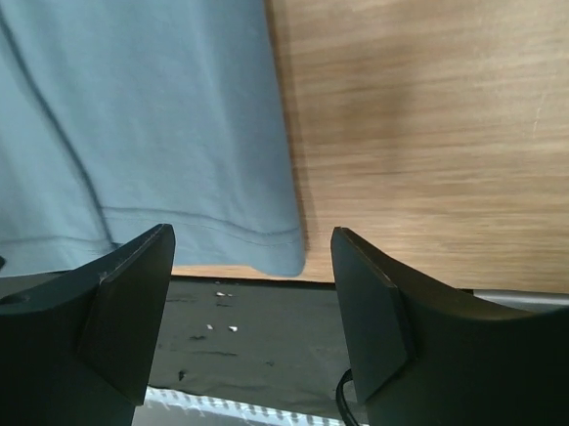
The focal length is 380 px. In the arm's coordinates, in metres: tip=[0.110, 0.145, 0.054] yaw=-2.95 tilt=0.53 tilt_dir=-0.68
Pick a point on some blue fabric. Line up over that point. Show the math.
Blue fabric: at (113, 110)
Where the gripper would land: (283, 190)
Error right in the picture ≈ -0.092 m
Error up in the picture ≈ 0.030 m
Picture right, in the arm's axes = (cos(yaw), sin(yaw)) = (cos(-2.95), sin(-2.95)) = (-0.982, -0.190)
Picture up, in the arm's axes = (-sin(yaw), cos(yaw)) = (0.190, -0.982)
Move = error right × picture right + error up × picture up = -0.092 × (-0.982, -0.190) + 0.030 × (0.190, -0.982) = (0.096, -0.012) m
Goal = tip + move = (0.110, 0.145) + (0.096, -0.012) = (0.206, 0.133) m
Length of the move = √(0.096² + (-0.012)²) = 0.097 m
Lined up before moving (within 0.02 m)? 0.097 ≥ 0.02, so no
